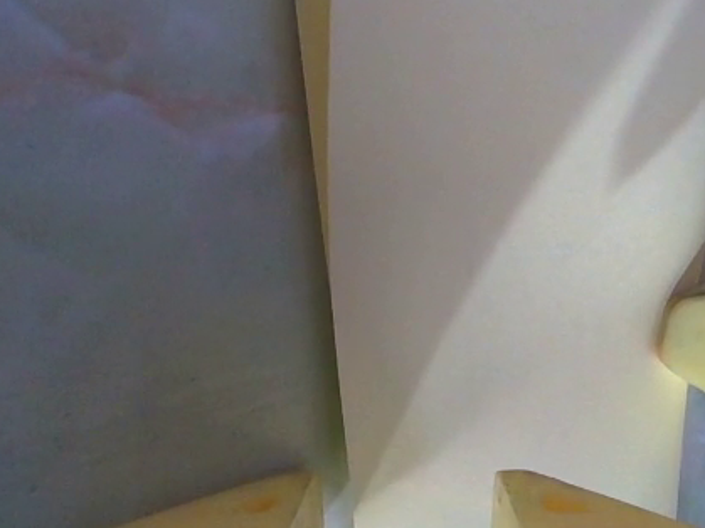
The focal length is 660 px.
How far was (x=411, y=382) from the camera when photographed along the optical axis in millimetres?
101

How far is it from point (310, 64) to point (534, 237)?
50mm

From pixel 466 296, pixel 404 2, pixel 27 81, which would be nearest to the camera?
pixel 27 81

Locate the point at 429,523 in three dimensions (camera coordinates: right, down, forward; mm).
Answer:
(13, 45, 113)

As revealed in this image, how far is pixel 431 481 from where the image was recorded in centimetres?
11.0

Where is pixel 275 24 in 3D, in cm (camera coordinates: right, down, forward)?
(-0.9, -2.7, 7.4)

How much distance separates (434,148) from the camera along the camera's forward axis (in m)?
0.09

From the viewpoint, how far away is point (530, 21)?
95mm

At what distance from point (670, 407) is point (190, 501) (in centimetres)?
12.0

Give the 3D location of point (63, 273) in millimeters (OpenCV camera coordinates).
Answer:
(-29, 1, 68)

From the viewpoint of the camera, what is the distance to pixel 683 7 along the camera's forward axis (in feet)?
0.38

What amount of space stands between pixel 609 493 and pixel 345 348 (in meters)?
0.09

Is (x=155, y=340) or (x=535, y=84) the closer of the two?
(x=155, y=340)

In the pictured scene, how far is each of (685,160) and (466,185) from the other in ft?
0.20

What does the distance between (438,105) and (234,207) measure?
0.106 feet

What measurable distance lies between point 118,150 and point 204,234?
13 millimetres

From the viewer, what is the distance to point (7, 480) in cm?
7.1

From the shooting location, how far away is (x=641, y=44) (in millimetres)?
111

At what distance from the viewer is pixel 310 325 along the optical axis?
8.7cm

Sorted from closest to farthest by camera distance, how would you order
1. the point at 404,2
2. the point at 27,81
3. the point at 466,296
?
the point at 27,81 → the point at 404,2 → the point at 466,296

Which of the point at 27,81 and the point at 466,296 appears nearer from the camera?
the point at 27,81

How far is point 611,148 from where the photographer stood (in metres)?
0.11

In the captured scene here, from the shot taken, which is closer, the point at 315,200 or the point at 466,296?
the point at 315,200
